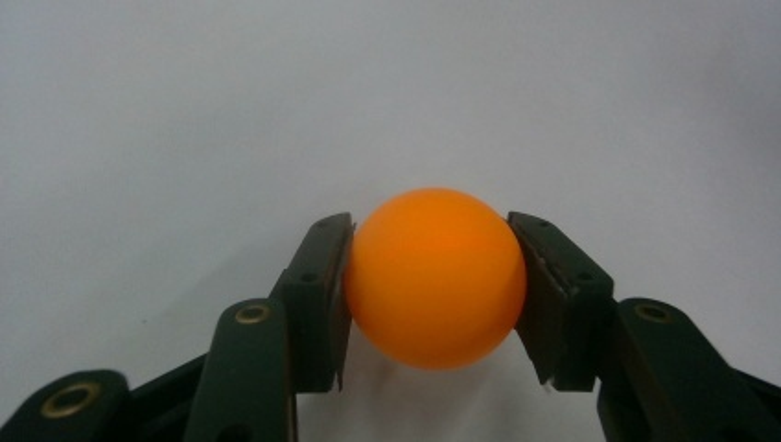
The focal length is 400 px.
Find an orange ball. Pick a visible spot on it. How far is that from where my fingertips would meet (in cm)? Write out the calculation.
Where the fingertips would meet: pixel (424, 247), depth ≈ 11.4 cm
Orange ball: pixel (435, 273), depth ≈ 6.6 cm
Ahead = object depth - fingertip depth = 6.6 - 11.4 = -4.8 cm
Right of the fingertips ≈ -0.2 cm
Down from the fingertips ≈ 0.1 cm
Total distance = √(ahead² + right² + down²) = √((-4.8)² + (-0.2)² + 0.1²) = 4.8 cm
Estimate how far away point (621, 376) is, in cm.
6.1
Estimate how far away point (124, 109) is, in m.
0.146
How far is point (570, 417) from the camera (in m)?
0.116
